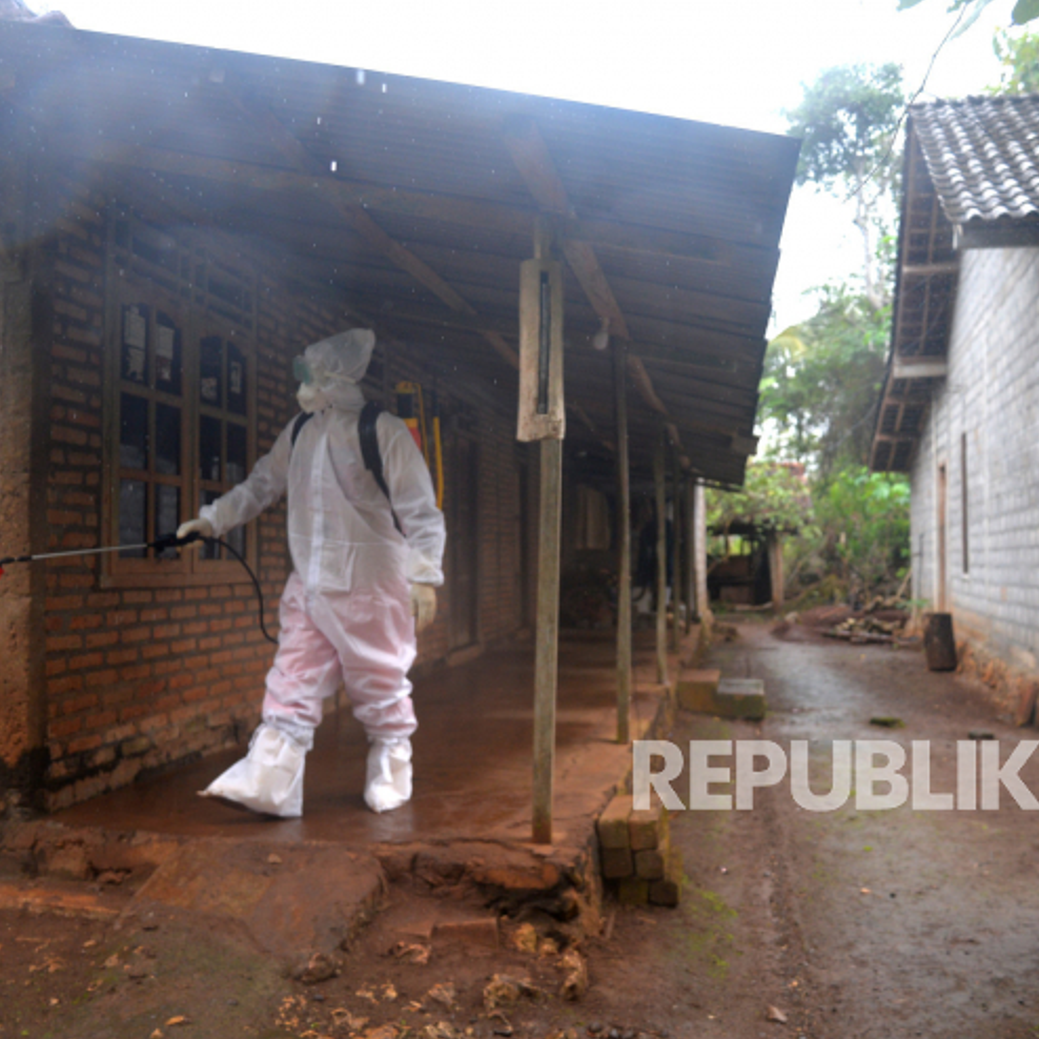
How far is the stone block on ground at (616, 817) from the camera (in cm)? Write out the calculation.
Endpoints: (620, 791), (616, 848)
True size ≈ 22.2 cm
Size in pixels = √((620 − 616)² + (848 − 791)²) = 57 px
Focal length ≈ 1020 px
Distance = focal length × true size ÷ size in pixels = 1020 × 22.2 ÷ 57 = 397.3 cm
